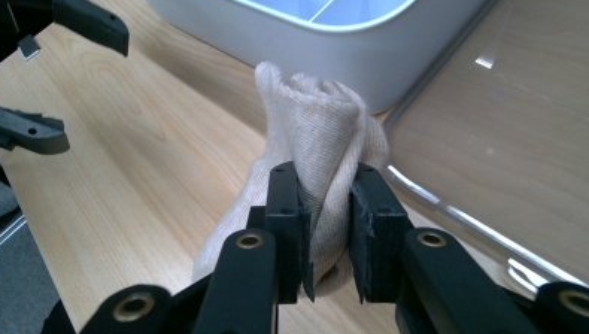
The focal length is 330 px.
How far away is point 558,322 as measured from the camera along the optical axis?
4.9cm

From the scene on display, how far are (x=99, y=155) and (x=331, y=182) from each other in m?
0.27

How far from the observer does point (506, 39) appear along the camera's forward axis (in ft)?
0.72

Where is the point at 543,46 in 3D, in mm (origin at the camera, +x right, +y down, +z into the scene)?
(163, -79, 210)

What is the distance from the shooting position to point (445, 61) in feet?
0.73

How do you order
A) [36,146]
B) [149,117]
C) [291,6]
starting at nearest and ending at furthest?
1. [36,146]
2. [291,6]
3. [149,117]

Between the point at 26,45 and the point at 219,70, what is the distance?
1.049ft

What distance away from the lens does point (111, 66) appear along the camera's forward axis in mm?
342

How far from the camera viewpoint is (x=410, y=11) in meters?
0.15

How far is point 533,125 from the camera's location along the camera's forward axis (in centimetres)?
18.8

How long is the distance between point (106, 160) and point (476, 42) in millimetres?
303

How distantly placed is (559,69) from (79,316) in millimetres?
346

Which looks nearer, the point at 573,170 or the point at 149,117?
the point at 573,170

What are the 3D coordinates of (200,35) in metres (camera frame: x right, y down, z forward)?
(-0.086, -0.122, 0.297)

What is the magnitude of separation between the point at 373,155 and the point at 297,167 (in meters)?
0.03

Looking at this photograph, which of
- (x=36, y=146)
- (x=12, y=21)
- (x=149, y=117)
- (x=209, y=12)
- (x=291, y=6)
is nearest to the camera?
(x=36, y=146)

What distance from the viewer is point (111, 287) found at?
215mm

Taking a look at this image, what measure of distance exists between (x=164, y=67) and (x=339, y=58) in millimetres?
211

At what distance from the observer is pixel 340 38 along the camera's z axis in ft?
0.51

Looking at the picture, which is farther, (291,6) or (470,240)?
(291,6)

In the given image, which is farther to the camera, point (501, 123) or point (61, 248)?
point (61, 248)

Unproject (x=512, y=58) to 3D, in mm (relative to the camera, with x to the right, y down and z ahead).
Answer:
(144, -72, 212)

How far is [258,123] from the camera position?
0.813 feet
